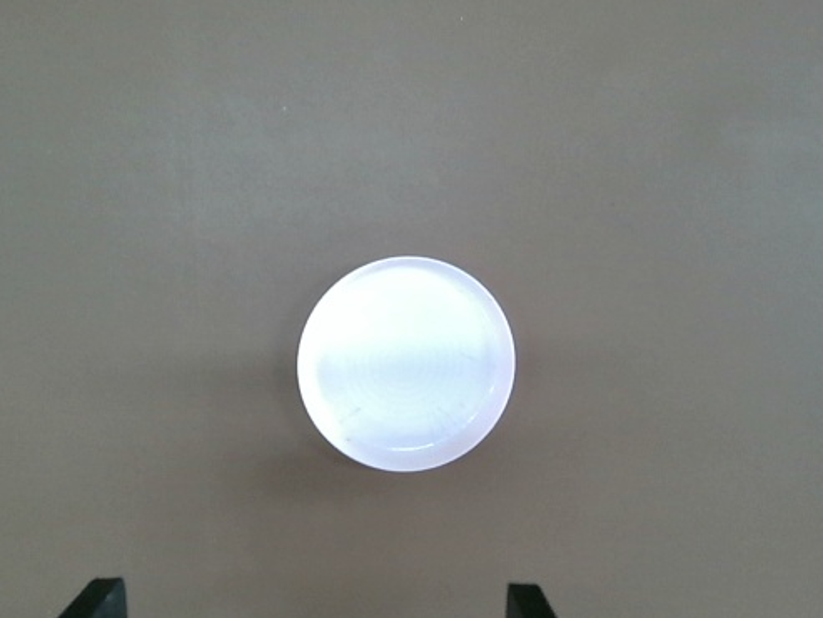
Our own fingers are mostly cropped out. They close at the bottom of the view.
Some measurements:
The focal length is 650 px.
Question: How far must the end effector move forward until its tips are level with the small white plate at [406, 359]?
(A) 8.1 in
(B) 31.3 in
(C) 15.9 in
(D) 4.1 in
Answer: (C)

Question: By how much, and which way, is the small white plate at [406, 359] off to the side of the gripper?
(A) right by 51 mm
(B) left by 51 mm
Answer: (A)

